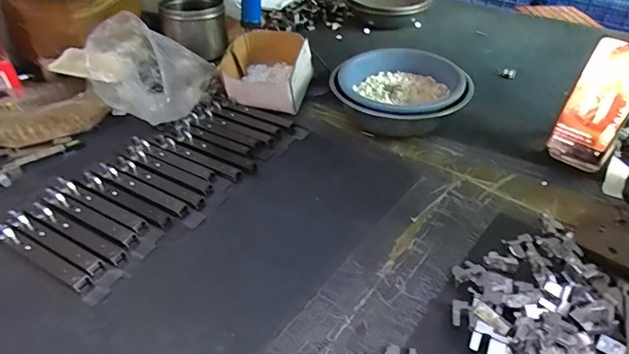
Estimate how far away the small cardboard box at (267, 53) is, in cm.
76.6
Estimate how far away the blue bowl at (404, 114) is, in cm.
70.2
